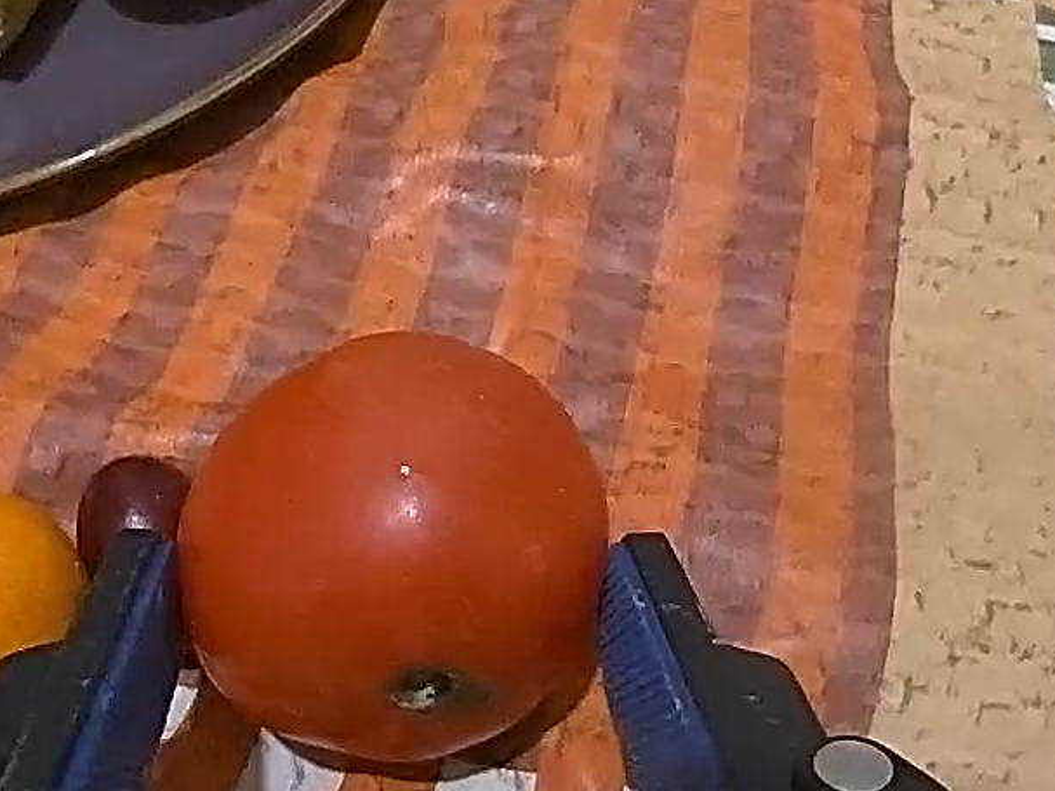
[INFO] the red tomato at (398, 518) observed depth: 102mm
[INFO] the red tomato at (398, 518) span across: 46mm
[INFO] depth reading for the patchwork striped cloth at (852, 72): 189mm
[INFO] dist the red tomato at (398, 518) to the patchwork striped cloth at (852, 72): 140mm
